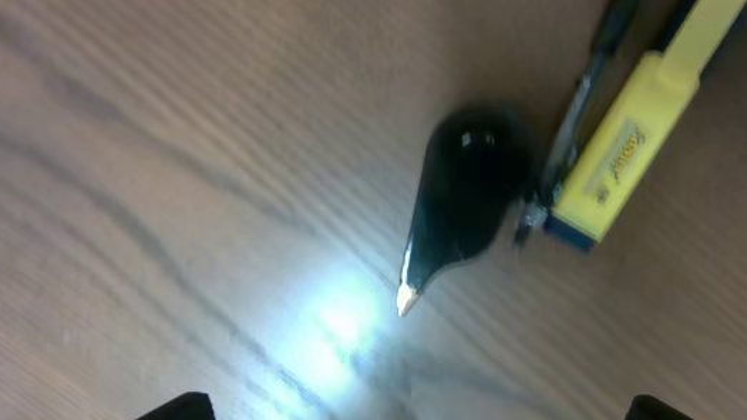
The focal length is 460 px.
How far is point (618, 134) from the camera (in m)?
0.187
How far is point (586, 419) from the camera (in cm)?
22.3
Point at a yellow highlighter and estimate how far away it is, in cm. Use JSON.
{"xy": [662, 84], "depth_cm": 18.1}
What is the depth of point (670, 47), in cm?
17.8
